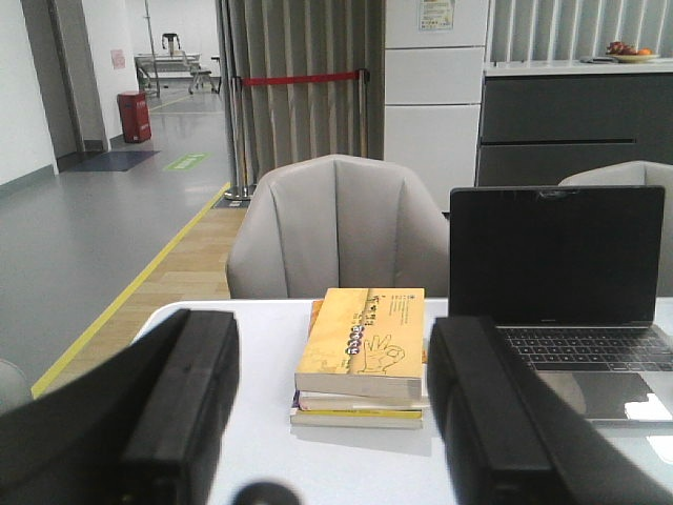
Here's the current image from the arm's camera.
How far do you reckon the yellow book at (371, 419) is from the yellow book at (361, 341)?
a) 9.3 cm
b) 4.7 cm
a
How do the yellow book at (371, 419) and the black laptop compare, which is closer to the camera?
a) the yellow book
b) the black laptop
a
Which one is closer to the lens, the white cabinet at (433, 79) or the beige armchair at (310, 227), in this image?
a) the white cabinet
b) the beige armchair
b
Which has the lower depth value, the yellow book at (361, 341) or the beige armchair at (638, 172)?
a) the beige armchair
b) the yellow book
b
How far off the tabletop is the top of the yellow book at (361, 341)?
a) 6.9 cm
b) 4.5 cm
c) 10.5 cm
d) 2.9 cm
a
